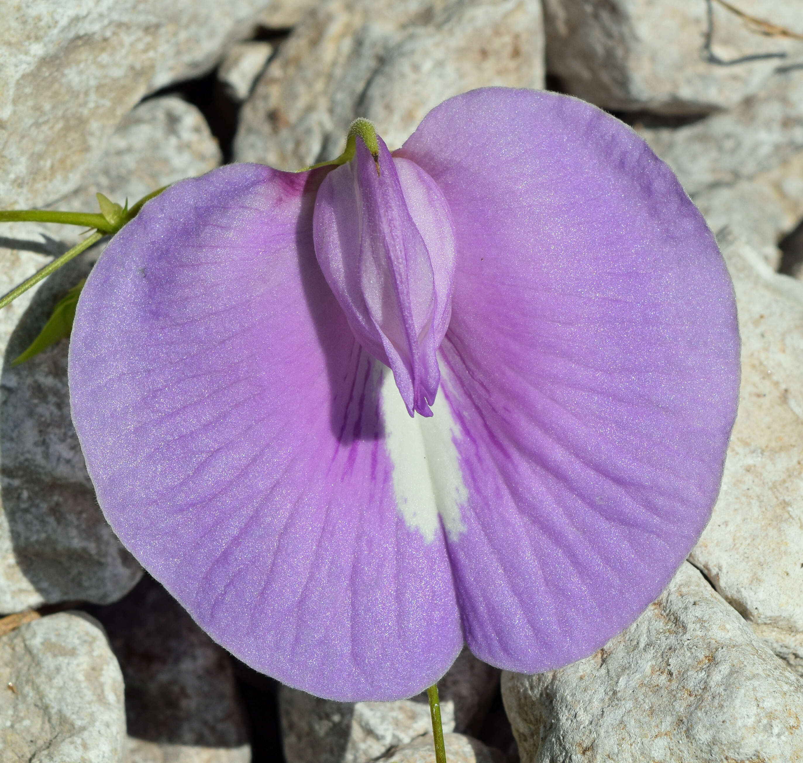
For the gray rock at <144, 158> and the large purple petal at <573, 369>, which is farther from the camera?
The gray rock

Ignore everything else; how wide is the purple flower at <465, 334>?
4.5 centimeters

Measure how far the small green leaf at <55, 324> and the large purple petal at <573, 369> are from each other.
4.1 centimeters

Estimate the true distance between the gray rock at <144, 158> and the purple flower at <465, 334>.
4.3 centimeters

